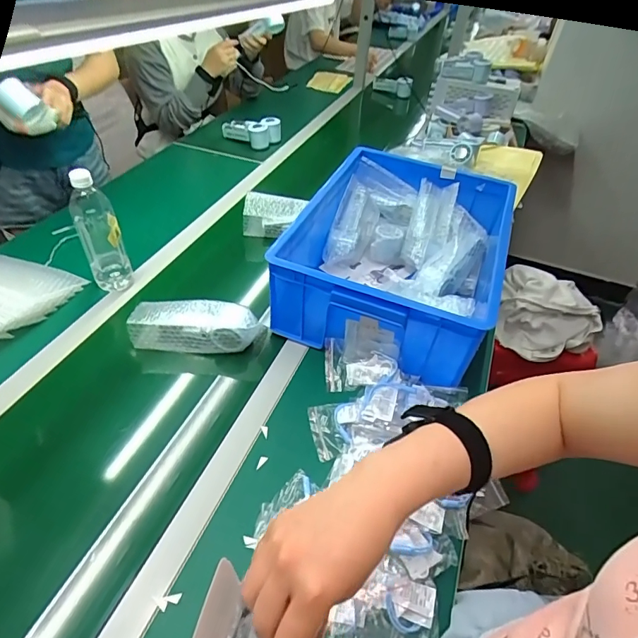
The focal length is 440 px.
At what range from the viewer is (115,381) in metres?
1.068

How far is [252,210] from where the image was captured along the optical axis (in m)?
0.947

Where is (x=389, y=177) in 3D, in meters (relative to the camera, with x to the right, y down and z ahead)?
(0.153, -0.307, 0.962)

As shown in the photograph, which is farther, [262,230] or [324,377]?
[262,230]

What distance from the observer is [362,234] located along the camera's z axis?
89.9cm

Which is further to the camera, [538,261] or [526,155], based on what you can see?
[538,261]

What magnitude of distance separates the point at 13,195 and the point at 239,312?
0.730m

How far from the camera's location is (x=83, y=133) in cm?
103.2

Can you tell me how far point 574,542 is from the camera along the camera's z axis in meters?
1.109

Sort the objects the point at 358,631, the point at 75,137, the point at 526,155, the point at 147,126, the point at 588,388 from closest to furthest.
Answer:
1. the point at 588,388
2. the point at 358,631
3. the point at 75,137
4. the point at 526,155
5. the point at 147,126

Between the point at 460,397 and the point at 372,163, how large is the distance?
0.539 metres

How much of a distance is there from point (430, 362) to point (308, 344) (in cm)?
20.5

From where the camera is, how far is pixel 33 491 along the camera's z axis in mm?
1015

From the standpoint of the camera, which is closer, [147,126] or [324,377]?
[324,377]

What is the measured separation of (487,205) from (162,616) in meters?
0.863

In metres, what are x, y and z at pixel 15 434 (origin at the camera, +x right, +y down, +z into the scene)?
(-0.696, 0.265, 1.016)

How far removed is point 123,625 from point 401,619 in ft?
0.962

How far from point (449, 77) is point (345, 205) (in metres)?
0.697

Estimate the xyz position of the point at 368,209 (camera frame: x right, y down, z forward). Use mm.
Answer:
(104, -232, 942)

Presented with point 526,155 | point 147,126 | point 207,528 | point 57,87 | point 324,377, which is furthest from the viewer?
point 147,126

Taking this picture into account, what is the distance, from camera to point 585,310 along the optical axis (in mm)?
1030

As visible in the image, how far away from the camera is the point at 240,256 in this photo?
1.027 m

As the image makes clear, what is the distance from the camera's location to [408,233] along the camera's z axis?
2.973 feet
